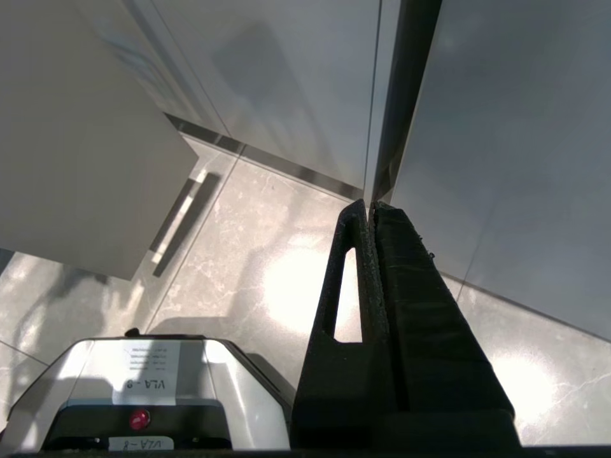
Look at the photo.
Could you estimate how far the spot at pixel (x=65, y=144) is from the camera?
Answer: It's roughly 21.4in from the lens.
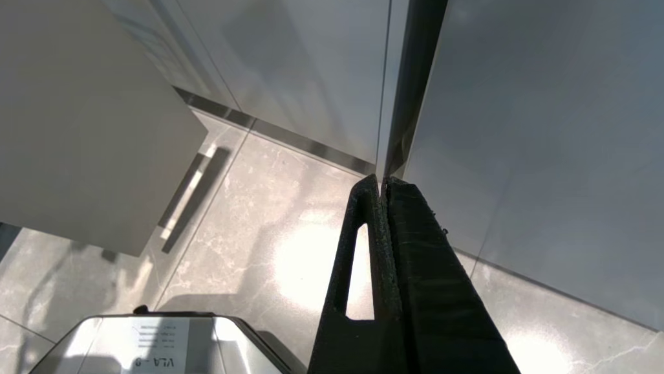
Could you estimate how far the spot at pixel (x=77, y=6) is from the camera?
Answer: It's roughly 19.0in from the lens.
